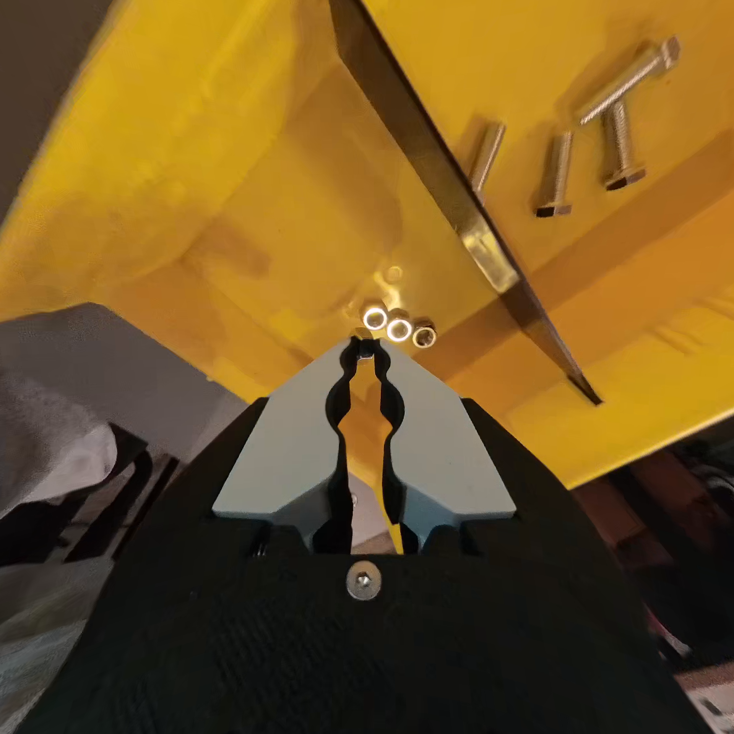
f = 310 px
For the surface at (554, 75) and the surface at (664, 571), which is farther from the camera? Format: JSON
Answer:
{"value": "surface at (664, 571)"}
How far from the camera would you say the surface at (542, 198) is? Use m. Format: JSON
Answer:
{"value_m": 0.169}
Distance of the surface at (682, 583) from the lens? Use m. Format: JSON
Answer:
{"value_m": 1.003}
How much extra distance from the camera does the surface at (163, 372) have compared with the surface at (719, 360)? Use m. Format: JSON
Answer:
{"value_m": 0.092}
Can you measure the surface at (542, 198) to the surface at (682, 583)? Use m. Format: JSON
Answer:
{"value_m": 1.482}
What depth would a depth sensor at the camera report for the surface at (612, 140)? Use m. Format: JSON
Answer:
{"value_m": 0.152}
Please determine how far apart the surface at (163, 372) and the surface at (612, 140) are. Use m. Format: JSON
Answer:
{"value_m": 0.303}
